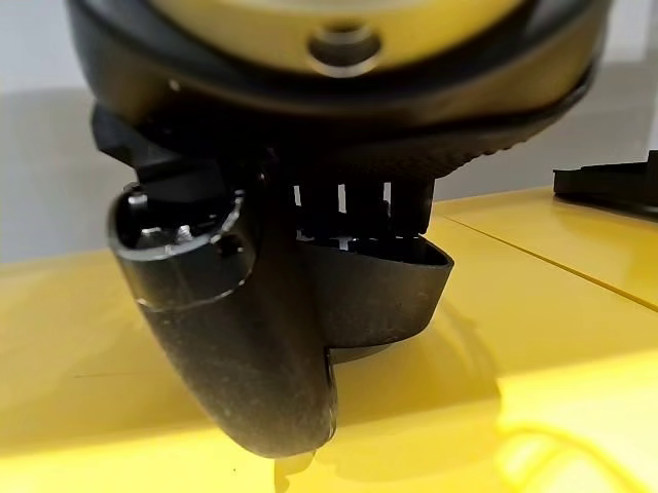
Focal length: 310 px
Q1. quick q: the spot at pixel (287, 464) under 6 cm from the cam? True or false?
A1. False

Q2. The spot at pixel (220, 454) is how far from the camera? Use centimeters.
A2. The spot at pixel (220, 454) sits about 10 cm away.

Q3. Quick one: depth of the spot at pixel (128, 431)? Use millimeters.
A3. The spot at pixel (128, 431) sits about 117 mm away.

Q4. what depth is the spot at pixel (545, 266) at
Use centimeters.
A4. Depth: 19 cm.

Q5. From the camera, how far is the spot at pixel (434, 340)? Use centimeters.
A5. Estimated at 14 cm.

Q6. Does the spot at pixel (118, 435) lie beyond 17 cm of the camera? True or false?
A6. False

